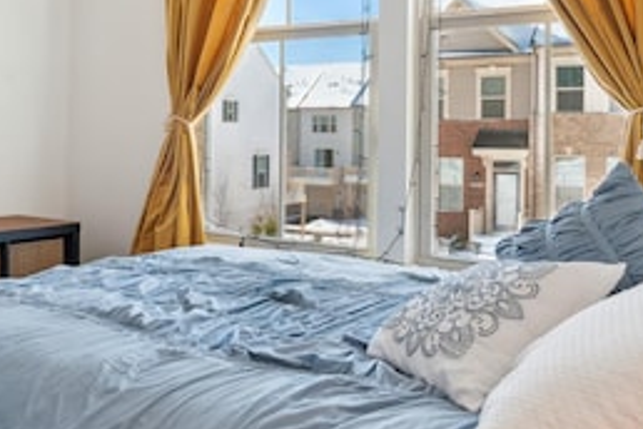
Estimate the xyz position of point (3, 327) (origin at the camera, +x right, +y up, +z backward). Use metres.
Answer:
(-0.65, -0.23, -1.45)

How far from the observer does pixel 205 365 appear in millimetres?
1313

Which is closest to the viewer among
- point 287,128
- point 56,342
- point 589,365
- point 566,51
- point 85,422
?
point 589,365

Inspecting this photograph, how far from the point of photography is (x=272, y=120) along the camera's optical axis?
3.33 metres

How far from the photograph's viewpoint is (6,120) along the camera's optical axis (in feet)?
10.6

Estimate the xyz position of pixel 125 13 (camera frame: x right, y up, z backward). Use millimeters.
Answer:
(-955, 977, -3436)

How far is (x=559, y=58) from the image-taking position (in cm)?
280

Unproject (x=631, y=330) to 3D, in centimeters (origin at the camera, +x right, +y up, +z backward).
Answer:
(36, -13, -99)

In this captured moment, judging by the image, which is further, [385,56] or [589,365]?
[385,56]

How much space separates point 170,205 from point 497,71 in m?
1.45

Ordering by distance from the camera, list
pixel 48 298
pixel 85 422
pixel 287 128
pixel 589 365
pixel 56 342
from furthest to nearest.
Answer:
pixel 287 128
pixel 48 298
pixel 56 342
pixel 85 422
pixel 589 365

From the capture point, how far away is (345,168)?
3.14 metres

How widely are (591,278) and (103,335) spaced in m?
0.90

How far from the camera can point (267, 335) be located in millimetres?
1541

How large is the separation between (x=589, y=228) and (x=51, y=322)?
1104 mm

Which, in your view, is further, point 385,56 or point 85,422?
point 385,56

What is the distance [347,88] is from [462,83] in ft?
1.52

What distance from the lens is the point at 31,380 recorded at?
1282mm

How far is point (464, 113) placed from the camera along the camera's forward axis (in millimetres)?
2936

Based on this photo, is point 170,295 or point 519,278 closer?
point 519,278

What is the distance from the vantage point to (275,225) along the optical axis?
3340 millimetres

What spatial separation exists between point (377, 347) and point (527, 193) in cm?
163

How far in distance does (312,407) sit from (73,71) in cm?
291
